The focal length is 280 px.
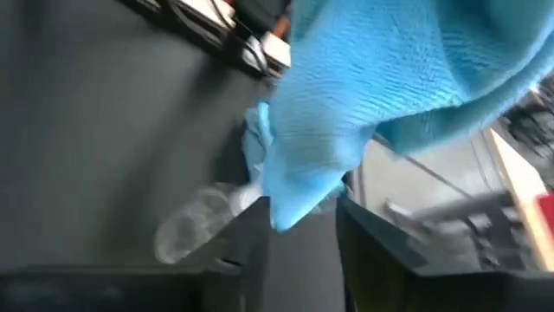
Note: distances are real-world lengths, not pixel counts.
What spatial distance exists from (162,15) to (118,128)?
0.27 metres

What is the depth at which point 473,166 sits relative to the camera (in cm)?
382.1

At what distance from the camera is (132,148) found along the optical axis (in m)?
0.43

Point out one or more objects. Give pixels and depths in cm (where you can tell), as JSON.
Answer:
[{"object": "dark table", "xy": [95, 148], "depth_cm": 40.4}, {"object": "clear spray bottle", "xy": [195, 227]}]

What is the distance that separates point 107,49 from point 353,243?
541 millimetres

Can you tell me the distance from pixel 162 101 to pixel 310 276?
0.43 meters

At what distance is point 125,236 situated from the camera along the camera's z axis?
38.4cm

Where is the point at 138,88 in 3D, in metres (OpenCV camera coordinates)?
(-0.242, -0.120, 0.480)

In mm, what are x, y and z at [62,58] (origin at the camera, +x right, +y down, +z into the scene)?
(-329, -152, 424)

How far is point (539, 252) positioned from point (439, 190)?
62.64 inches

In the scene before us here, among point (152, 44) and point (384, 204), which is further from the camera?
point (384, 204)

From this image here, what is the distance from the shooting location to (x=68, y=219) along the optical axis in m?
0.35

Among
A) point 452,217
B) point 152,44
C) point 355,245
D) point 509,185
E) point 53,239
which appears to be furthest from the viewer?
point 452,217

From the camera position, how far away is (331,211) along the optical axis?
2.133 feet

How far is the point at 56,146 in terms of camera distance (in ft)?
1.23

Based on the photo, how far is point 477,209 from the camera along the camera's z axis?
2146 millimetres

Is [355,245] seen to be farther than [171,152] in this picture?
No

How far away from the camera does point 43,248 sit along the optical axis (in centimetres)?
32.9
